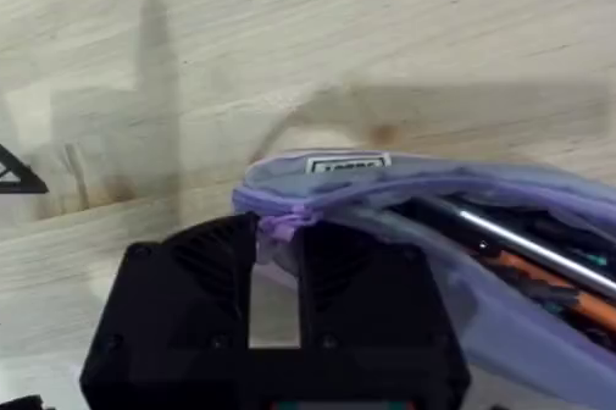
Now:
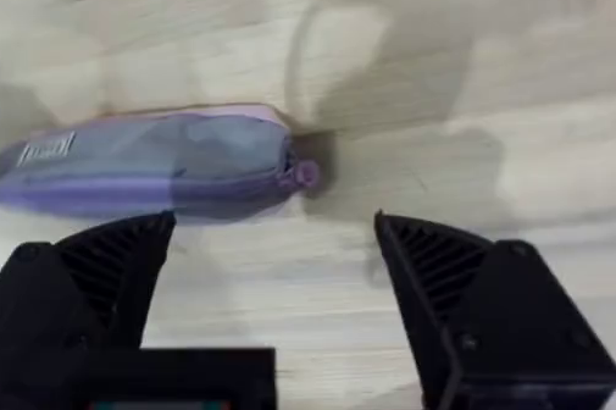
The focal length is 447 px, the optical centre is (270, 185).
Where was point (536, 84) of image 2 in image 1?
out of view
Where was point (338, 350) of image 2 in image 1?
out of view
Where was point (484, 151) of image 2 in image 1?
out of view
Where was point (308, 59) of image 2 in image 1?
out of view
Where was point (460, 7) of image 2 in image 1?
out of view
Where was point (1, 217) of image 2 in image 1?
hidden
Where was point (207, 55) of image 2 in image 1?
[546, 47]
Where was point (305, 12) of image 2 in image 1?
out of view
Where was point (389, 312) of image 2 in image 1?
out of view
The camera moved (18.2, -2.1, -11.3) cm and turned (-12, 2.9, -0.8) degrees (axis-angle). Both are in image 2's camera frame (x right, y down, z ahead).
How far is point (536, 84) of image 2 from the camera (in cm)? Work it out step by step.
Match in image 1: out of view, so can't triangulate
Estimated depth ≈ 30.5 cm
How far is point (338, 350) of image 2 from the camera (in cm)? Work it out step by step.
Match in image 1: out of view, so can't triangulate
Estimated depth ≈ 38.2 cm
